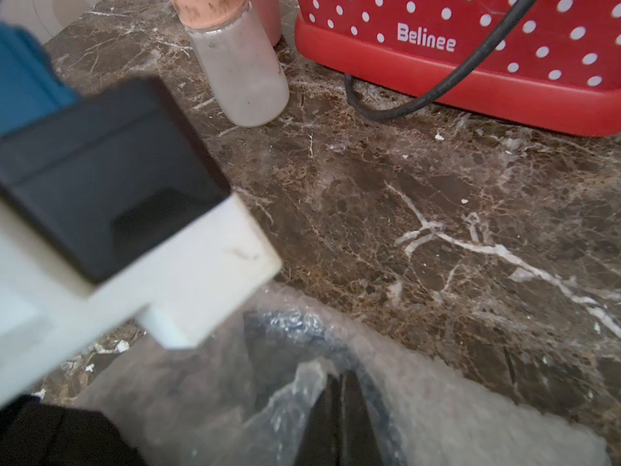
Which is closer: the spot at pixel (286, 28), the spot at pixel (416, 278)? Tell me briefly.
That would be the spot at pixel (416, 278).
How far into the scene is the spot at pixel (583, 187), counting from the camera? Tell me briefly.
The camera is 6.6 inches from the spot at pixel (583, 187).
Identify the one closer to the camera: the spot at pixel (132, 59) or the spot at pixel (385, 236). Tell me briefly.
The spot at pixel (385, 236) sits closer.
Can you estimate how far the spot at pixel (592, 180) is from the spot at pixel (132, 59)? Tell me briefly.
19.0 inches
For the log: distance between the spot at pixel (583, 187) and the spot at pixel (286, 28)? Tell me briefly.
roughly 12.6 inches
How far back from the lens is the spot at pixel (564, 276)? Tell me briefly.
It's 5.8 inches away.
What's the camera depth reading for the spot at pixel (592, 180)? Tell me briefly.
6.6 inches, roughly.
